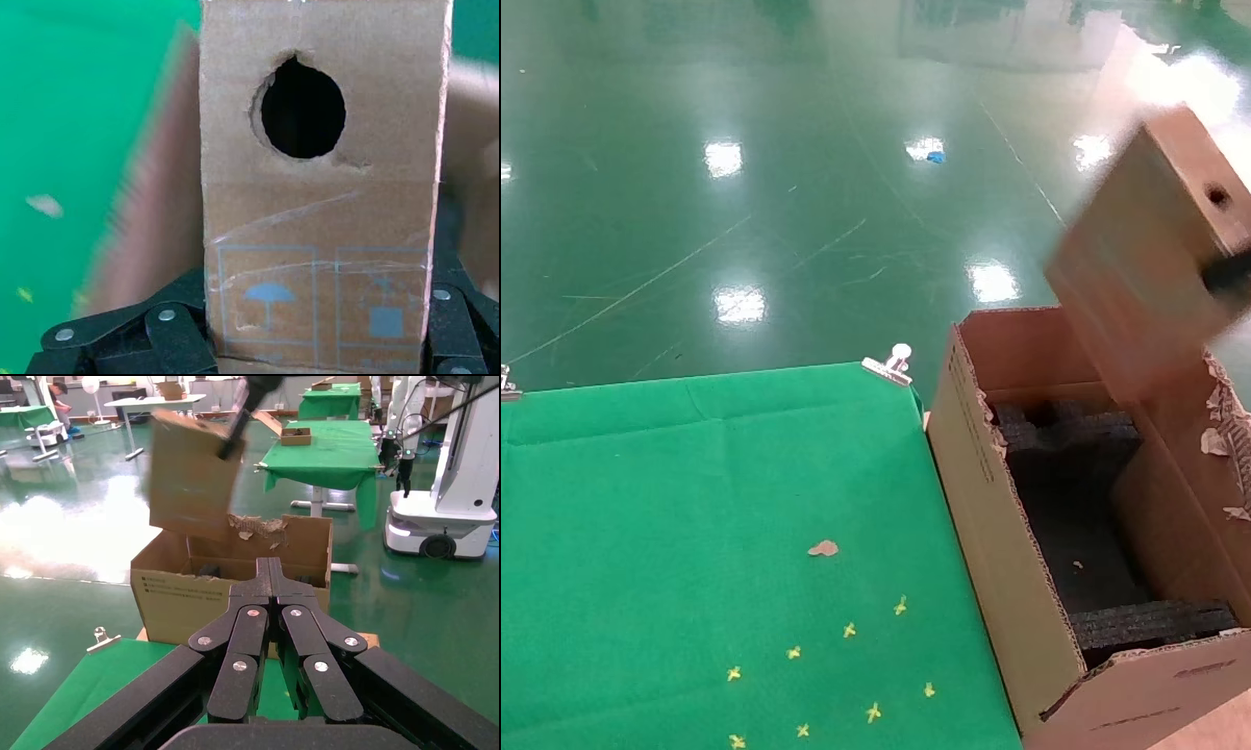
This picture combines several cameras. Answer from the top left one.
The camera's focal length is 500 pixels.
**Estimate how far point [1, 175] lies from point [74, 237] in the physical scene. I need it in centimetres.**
Somewhere around 9.5 cm.

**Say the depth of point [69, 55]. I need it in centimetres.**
That's 52.6 cm.

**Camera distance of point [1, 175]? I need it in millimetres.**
Roughly 528 mm.

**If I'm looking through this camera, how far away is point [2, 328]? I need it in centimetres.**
Estimated at 51.7 cm.

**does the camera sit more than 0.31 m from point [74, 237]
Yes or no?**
Yes

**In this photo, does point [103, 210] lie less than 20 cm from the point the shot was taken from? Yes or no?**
No

